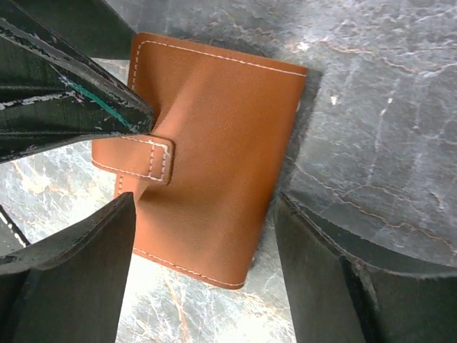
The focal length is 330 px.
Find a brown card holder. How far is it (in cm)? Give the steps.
Location: (197, 169)
Opposite edges: (154, 260), (219, 48)
Apparent span = sqrt((219 - 154)**2 + (260 - 48)**2) = 222 px
Actual span ~ 10.3 cm
Distance from the camera = focal length * actual span / apparent span = 330 * 10.3 / 222 = 15.3 cm
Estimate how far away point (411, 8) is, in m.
0.117
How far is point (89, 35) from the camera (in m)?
0.161
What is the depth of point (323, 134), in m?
0.139
